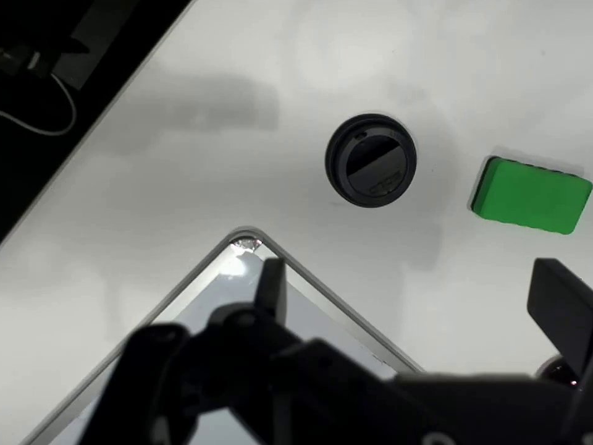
width (the green block at pixel <534, 196>) (cm): 5.5
the green block at pixel <534, 196> distance from viewpoint (cm): 41.1
